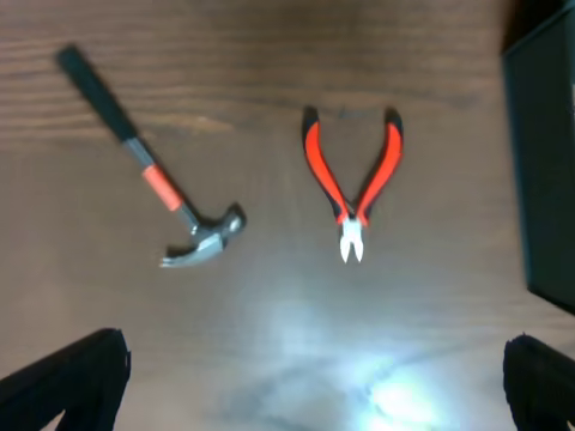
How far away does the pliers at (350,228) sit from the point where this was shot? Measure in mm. The z-distance from the camera to the pliers at (350,228) is 284 millimeters.
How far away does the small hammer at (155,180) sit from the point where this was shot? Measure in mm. The z-distance from the camera to the small hammer at (155,180) is 289 millimeters.
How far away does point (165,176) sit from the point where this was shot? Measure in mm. The z-distance from the camera to point (165,176) is 301 millimeters.
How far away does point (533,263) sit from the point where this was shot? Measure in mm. The z-distance from the camera to point (533,263) is 273 millimeters.
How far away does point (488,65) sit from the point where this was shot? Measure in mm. The z-distance from the camera to point (488,65) is 275 millimeters.
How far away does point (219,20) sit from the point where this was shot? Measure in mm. The z-distance from the camera to point (219,20) is 290 millimeters.
